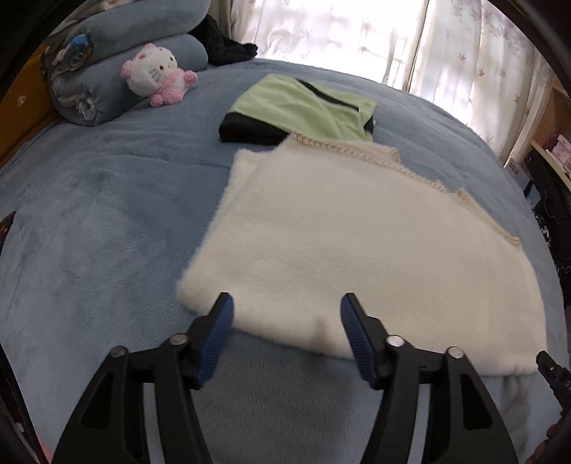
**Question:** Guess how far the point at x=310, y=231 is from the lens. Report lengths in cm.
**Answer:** 21.3

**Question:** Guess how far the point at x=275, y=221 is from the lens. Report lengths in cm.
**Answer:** 21.5

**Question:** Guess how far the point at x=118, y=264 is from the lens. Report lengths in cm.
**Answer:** 17.4

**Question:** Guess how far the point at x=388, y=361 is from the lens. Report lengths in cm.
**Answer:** 6.5

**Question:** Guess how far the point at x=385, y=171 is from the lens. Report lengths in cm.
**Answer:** 28.9

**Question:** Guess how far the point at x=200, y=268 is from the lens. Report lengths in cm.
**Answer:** 15.6

